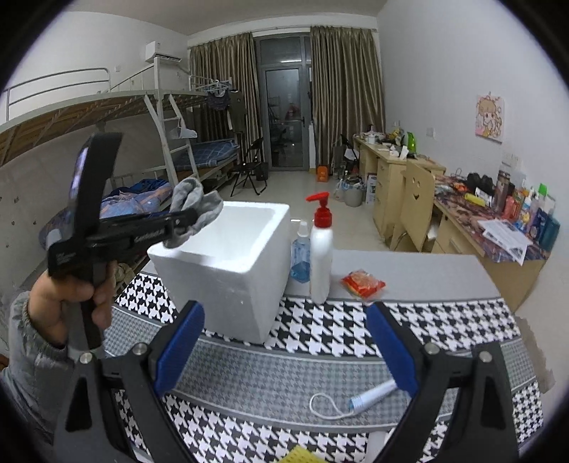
I need to know if the blue spray bottle at 301,254 is closer than 40in to the camera.
(1) No
(2) Yes
2
Let me know whether the red snack packet at 362,282 is farther from the camera than 11in.
(1) Yes
(2) No
1
Along the camera's optical axis, how much farther is the spot at 122,114 than the cloth at 193,203?
(1) 6.1in
(2) 12.7in
(3) 55.9in
(4) 26.6in
3
How far into the scene is the spot at 104,245, counting from the camera?
(1) 0.8in
(2) 4.6in
(3) 1.4in
(4) 2.5in
2
